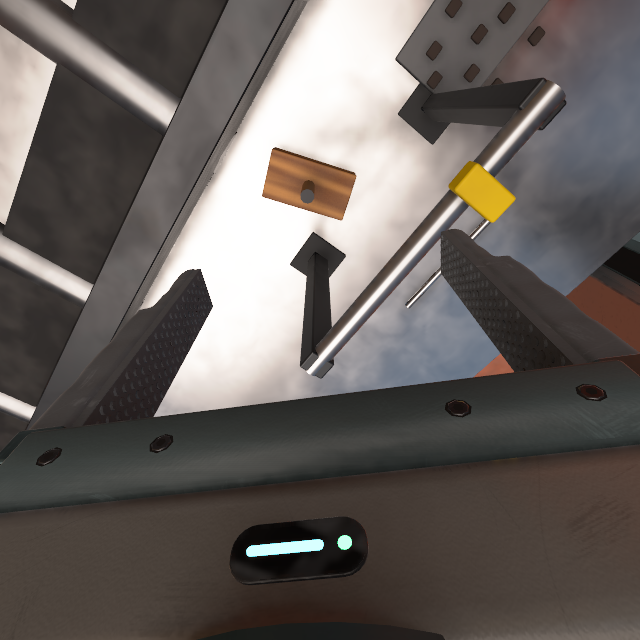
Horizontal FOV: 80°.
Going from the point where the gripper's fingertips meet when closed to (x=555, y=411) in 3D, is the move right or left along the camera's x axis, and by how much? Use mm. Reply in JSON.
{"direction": "right", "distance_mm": 41}

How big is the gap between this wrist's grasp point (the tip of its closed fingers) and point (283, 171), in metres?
0.313

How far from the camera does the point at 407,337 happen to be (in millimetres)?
624

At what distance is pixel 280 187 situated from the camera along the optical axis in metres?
0.482

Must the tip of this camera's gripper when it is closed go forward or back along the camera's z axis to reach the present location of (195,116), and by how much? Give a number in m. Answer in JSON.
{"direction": "forward", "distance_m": 0.182}

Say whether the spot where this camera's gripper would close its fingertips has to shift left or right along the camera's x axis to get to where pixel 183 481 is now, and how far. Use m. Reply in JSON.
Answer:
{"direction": "left", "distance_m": 0.025}

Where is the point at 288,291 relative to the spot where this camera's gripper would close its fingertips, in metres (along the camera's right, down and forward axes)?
(-0.049, -0.017, 0.377)

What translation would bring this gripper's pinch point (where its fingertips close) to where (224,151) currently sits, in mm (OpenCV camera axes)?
(-120, -183, 264)

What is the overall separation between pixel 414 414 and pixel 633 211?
0.639m

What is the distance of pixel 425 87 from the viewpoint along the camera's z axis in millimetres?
448

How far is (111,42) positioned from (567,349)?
0.539m

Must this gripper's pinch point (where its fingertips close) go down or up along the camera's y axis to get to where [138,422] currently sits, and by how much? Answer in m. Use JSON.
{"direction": "down", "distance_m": 0.049}

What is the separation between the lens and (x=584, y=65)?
0.443 meters

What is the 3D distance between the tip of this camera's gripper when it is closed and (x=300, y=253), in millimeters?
347

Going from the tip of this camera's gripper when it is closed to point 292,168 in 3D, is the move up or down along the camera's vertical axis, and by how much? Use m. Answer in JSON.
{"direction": "up", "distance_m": 0.162}

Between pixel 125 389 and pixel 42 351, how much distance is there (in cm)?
63.1

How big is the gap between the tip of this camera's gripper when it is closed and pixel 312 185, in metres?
0.284

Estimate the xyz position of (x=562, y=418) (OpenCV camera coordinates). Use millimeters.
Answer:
(42, 17, 65)

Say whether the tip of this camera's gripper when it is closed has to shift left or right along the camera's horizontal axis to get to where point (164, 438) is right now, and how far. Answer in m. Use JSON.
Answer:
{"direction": "left", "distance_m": 0.032}

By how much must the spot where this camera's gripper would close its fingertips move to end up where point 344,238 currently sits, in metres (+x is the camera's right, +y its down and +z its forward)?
(0.035, -0.090, 0.336)
